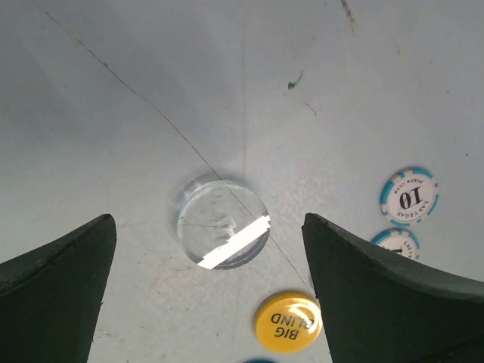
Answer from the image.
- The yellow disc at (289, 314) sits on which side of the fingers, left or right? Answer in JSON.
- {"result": "right"}
